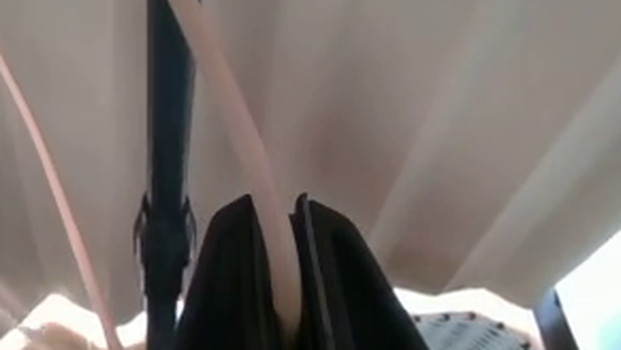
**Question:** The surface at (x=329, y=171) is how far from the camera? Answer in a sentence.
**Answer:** The camera sees the surface at (x=329, y=171) at a depth of 94.3cm.

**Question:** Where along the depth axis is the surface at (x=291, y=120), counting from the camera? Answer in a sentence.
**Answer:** The range from the camera to the surface at (x=291, y=120) is 82.4cm.

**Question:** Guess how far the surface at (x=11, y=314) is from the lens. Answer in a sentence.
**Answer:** Looking through the camera, the surface at (x=11, y=314) is about 98.3cm away.

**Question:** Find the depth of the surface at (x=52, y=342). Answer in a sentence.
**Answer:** The surface at (x=52, y=342) appears at a camera distance of 102.0cm.

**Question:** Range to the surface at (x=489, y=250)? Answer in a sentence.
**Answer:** Looking through the camera, the surface at (x=489, y=250) is about 113.6cm away.

